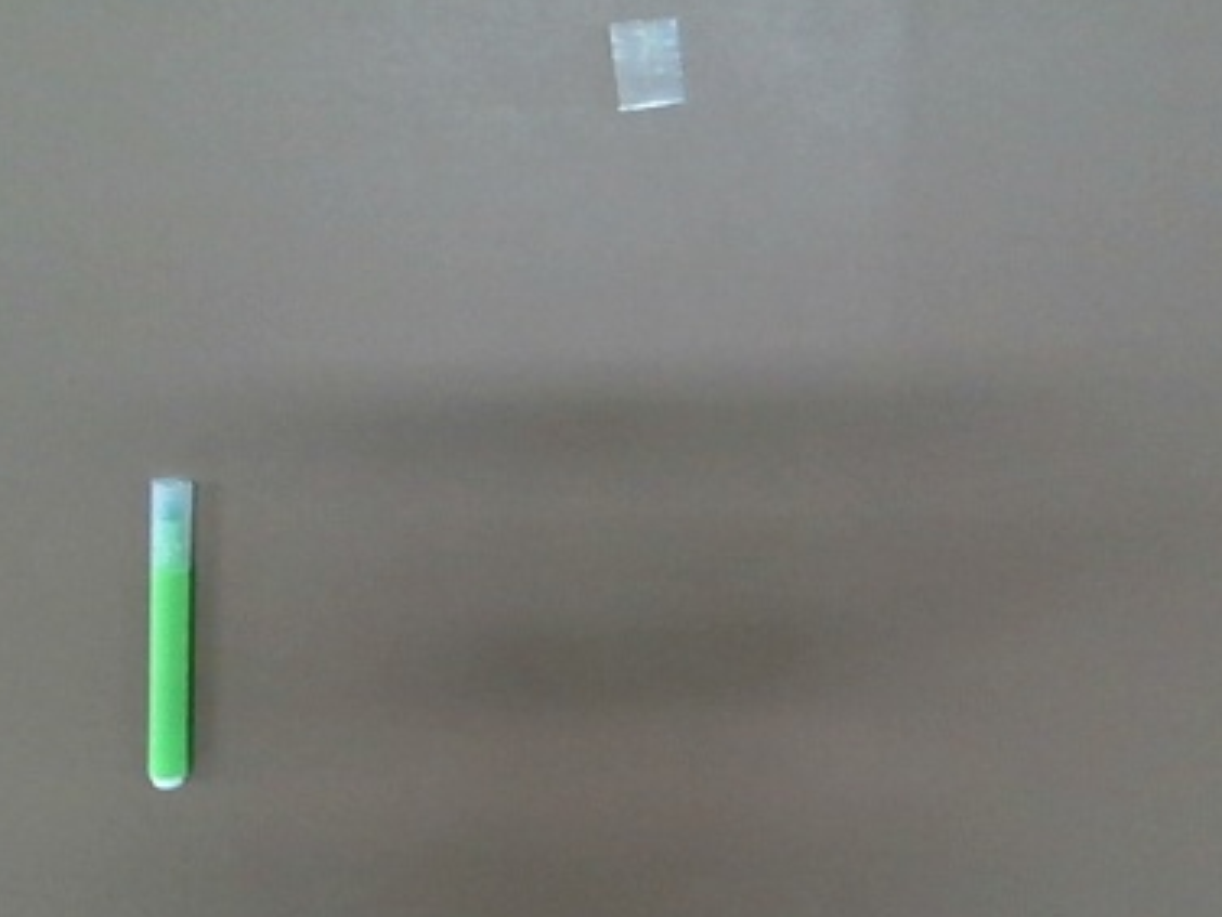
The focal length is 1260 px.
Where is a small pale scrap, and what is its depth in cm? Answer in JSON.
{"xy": [648, 43], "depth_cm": 44.9}
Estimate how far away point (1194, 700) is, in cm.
51.5
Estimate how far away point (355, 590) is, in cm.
50.9
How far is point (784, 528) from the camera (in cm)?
49.8
